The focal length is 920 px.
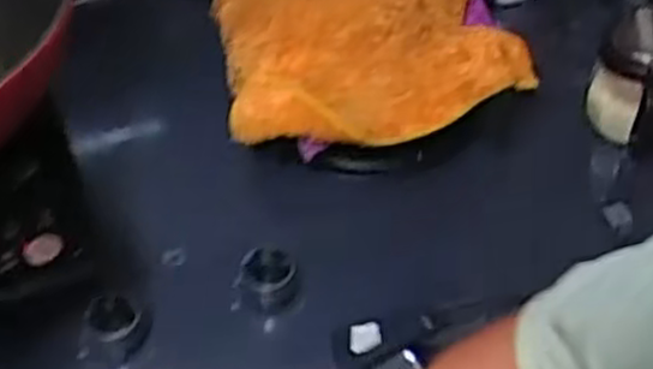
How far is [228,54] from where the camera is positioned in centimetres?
79.0

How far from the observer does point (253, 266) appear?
0.672 m

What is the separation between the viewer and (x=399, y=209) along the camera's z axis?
0.920 m

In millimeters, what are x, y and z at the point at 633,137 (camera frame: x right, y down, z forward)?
(242, -37, 751)

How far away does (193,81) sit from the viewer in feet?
3.522

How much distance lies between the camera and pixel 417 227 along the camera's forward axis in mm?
934

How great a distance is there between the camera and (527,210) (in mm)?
950

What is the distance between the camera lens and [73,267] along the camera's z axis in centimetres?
59.5

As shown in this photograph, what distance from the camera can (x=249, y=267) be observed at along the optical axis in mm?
680

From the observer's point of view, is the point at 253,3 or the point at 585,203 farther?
the point at 585,203

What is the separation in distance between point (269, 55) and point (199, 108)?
0.346m

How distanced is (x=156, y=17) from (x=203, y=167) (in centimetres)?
21.0

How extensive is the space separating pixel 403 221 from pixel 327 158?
20.6 centimetres

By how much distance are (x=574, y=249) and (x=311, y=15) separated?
0.389m

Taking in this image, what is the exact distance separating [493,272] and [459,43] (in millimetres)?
322

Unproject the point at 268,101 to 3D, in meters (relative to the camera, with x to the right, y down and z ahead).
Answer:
(-0.046, -0.065, 0.719)

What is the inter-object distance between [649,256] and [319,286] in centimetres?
53.8

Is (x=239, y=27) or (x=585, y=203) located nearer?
(x=239, y=27)

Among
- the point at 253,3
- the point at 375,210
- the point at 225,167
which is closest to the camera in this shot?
the point at 253,3

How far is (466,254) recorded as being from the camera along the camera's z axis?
37.48 inches

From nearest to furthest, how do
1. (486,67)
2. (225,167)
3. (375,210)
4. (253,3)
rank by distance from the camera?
(486,67) < (253,3) < (375,210) < (225,167)

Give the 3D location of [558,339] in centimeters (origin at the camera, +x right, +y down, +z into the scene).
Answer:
(11.7, 7.9, 47.9)

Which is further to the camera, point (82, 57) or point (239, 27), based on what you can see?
point (82, 57)
